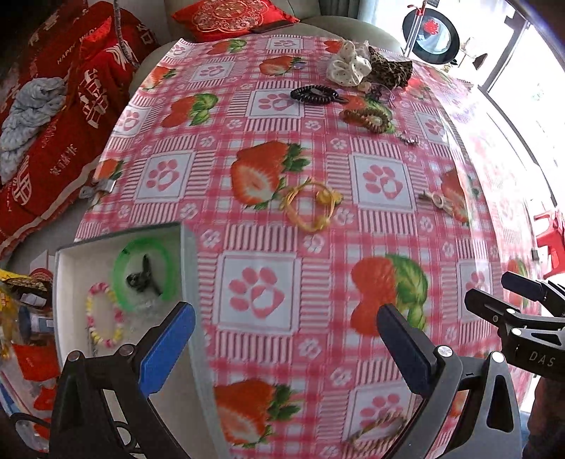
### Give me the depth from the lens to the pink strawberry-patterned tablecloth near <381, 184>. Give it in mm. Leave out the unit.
217

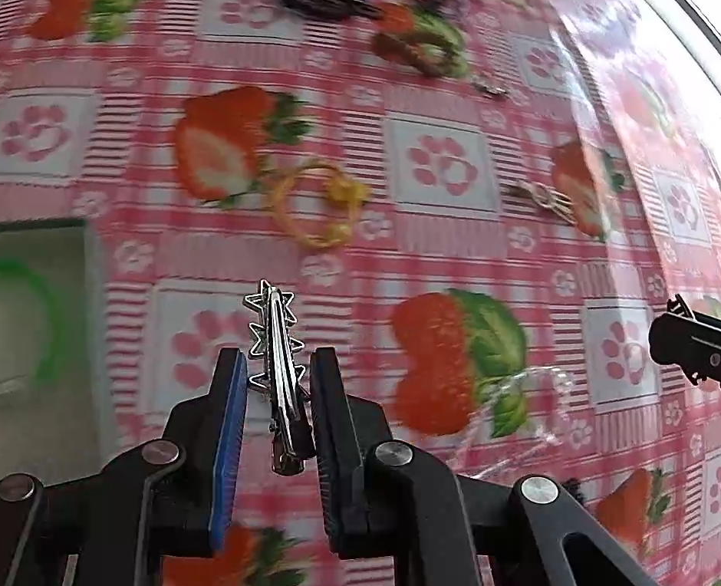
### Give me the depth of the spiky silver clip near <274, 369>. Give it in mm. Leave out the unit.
127

